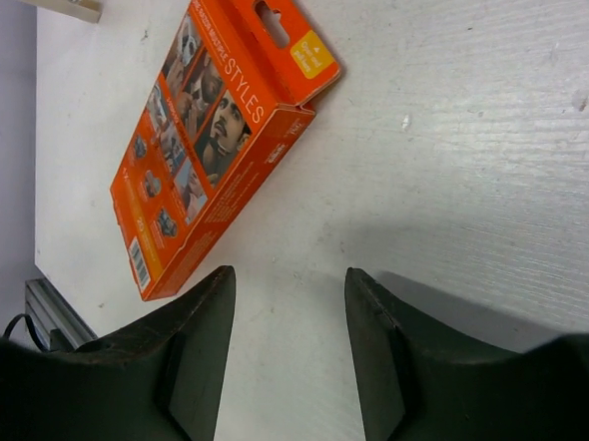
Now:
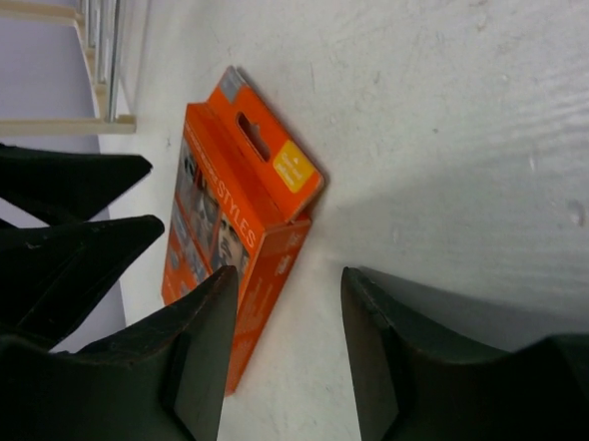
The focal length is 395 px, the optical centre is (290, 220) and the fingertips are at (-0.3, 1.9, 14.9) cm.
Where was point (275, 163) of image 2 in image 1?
[292, 50]
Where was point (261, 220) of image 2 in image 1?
[274, 95]
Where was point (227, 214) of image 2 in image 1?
[231, 91]
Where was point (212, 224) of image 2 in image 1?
[208, 104]
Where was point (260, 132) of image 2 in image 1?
[279, 20]
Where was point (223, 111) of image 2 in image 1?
out of view
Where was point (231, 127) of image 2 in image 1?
[246, 12]
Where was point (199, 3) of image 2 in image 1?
out of view
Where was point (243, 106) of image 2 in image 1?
out of view
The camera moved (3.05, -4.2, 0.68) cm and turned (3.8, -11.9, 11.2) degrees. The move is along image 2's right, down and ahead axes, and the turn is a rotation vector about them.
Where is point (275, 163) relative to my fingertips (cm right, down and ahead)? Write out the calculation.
Same point in image 1: (292, 50)
Lens distortion: small
Without the rotation = (292, 50) rotated by (-3.8, 11.9, -11.2) degrees = (343, 73)
Parallax in y = 73 − 163 = -90 px
Pixels from centre = 73 − 220 = -147 px
Depth = (focal length × move down − pixels from centre × move ahead) / parallax = (395 × (-4.2) − (-147) × 0.68) / (-90) = (-1659 − (-99.96)) / (-90) = -1559.04 / (-90) = 17.3 cm
Right of the camera = (x − centre x) × depth / focal length = (275 − 290) × 17.3 / 395 = -0.7 cm
Down from the camera = (y − centre y) × depth / focal length = (163 − 220) × 17.3 / 395 = -2.5 cm
From the fingertips = (right, down, depth) − fingertips = (-0.7, -2.5, 17.3) − (-0.3, 1.9, 14.9) = (-0.4, -4.4, 2.4) cm
Between the fingers? no
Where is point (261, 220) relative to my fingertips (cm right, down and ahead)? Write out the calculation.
Same point in image 1: (274, 95)
Lens distortion: small
Without the rotation = (274, 95) rotated by (-3.8, 11.9, -11.2) degrees = (334, 120)
Parallax in y = 120 − 220 = -100 px
Pixels from centre = 120 − 220 = -100 px
Depth = (focal length × move down − pixels from centre × move ahead) / parallax = (395 × (-4.2) − (-100) × 0.68) / (-100) = (-1659 − (-68)) / (-100) = -1591 / (-100) = 15.9 cm
Right of the camera = (x − centre x) × depth / focal length = (261 − 290) × 15.9 / 395 = -1.2 cm
Down from the camera = (y − centre y) × depth / focal length = (220 − 220) × 15.9 / 395 = 0.0 cm
From the fingertips = (right, down, depth) − fingertips = (-1.2, 0.0, 15.9) − (-0.3, 1.9, 14.9) = (-0.9, -1.9, 1.0) cm
Between the fingers? no
